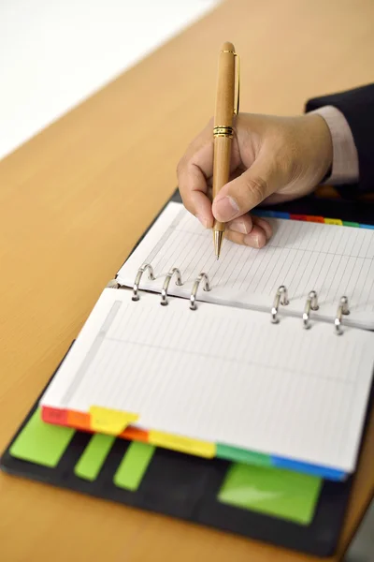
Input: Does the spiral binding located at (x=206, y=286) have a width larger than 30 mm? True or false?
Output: false
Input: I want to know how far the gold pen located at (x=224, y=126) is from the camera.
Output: around 629 mm
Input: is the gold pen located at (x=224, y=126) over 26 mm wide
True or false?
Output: false
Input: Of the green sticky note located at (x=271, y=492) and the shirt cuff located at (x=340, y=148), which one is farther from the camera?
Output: the shirt cuff
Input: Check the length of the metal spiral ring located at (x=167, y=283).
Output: around 23 mm
